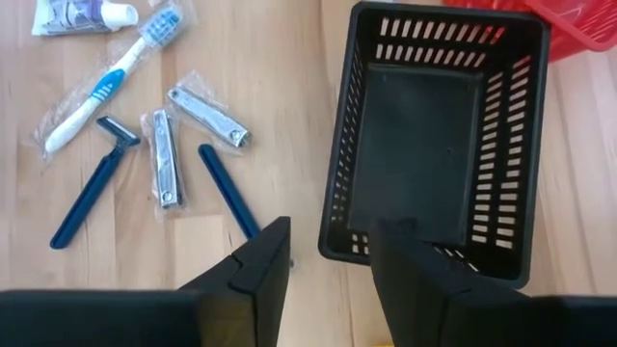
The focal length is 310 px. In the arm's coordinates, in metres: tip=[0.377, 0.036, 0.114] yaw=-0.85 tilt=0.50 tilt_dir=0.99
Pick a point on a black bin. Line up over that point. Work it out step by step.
Black bin: at (435, 135)
Going straight down, the gripper lands at: (344, 221)
Offset right in the image ≈ 0.067 m
Offset up in the image ≈ 0.062 m
Image right, in the arm's axes = (cos(yaw), sin(yaw)) = (cos(-0.85), sin(-0.85)) = (0.660, -0.751)
Image up, in the arm's axes = (-sin(yaw), cos(yaw)) = (0.751, 0.660)
Move = offset right × image right + offset up × image up = 0.067 × (0.660, -0.751) + 0.062 × (0.751, 0.660) = (0.091, -0.009) m
Goal = tip + move = (0.377, 0.036) + (0.091, -0.009) = (0.468, 0.027) m
Distance to move = √(0.091² + (-0.009)²) = 0.091 m
Lined up before moving (within 0.02 m)? 0.091 ≥ 0.02, so no
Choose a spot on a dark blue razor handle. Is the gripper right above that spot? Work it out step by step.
Dark blue razor handle: at (227, 188)
Going straight down, the gripper lands at: (344, 221)
Offset right in the image ≈ -0.087 m
Offset up in the image ≈ 0.023 m
Image right, in the arm's axes = (cos(yaw), sin(yaw)) = (cos(-0.85), sin(-0.85)) = (0.660, -0.751)
Image up, in the arm's axes = (-sin(yaw), cos(yaw)) = (0.751, 0.660)
Move = offset right × image right + offset up × image up = -0.087 × (0.660, -0.751) + 0.023 × (0.751, 0.660) = (-0.040, 0.081) m
Goal = tip + move = (0.377, 0.036) + (-0.040, 0.081) = (0.337, 0.117) m
Distance to move = √((-0.040)² + 0.081²) = 0.090 m
Lined up (within 0.02 m)? 0.090 ≥ 0.02, so no
